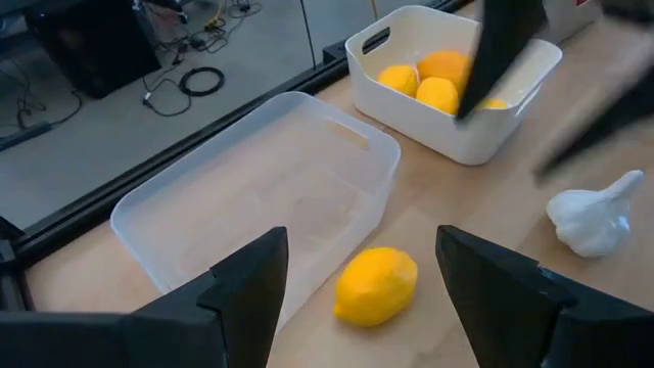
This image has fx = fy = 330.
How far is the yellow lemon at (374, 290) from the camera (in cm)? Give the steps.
Physical size ~ 5.8 cm
Edges: (365, 326), (385, 247)
Size in the image = sqrt((385 - 365)**2 + (326 - 247)**2) = 81 px
Distance = focal length * physical size / size in the image = 330 * 5.8 / 81 = 23.6 cm
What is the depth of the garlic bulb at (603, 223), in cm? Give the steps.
Physical size ~ 4.8 cm
Edges: (594, 191), (612, 251)
Size in the image = sqrt((612 - 594)**2 + (251 - 191)**2) = 63 px
Distance = focal length * physical size / size in the image = 330 * 4.8 / 63 = 25.1 cm
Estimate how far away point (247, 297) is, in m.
0.07
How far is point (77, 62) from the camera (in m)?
1.84
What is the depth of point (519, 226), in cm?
29.8
